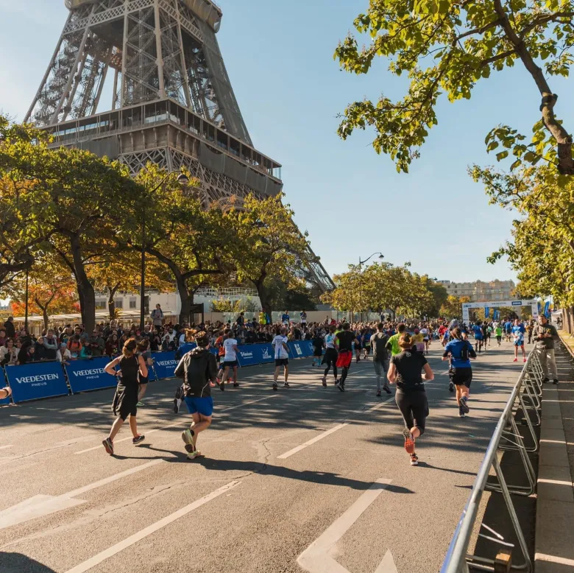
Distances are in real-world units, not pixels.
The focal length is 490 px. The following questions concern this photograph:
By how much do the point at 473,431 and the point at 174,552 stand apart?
590cm

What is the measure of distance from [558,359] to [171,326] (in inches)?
720

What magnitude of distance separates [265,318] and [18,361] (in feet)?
69.3

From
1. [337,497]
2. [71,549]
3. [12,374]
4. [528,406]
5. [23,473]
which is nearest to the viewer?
[71,549]

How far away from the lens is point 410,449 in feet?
20.9

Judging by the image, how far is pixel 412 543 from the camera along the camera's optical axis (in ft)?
13.6

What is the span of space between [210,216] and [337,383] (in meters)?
17.5

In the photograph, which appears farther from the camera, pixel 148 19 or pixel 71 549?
pixel 148 19

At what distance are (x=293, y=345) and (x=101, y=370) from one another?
1361cm

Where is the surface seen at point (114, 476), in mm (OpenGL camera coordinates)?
(-2168, -2389, -6211)

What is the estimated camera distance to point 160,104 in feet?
199

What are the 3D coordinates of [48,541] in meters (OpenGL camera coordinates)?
(-2.11, -2.25, -4.36)

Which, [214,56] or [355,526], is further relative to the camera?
[214,56]

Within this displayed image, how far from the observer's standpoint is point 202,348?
7.38 meters

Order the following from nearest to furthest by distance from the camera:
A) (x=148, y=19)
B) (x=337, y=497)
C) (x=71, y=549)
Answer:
(x=71, y=549) → (x=337, y=497) → (x=148, y=19)

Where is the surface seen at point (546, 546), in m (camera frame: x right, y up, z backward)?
(2.12, -2.12, -4.04)

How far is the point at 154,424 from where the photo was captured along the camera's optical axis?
31.3 feet

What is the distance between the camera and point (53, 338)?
55.2 feet

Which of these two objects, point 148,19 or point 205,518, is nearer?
point 205,518

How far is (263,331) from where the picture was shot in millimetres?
29172

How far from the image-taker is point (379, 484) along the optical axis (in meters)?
5.72

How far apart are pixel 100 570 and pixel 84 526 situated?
967 mm

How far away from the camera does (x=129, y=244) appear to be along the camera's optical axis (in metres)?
27.9
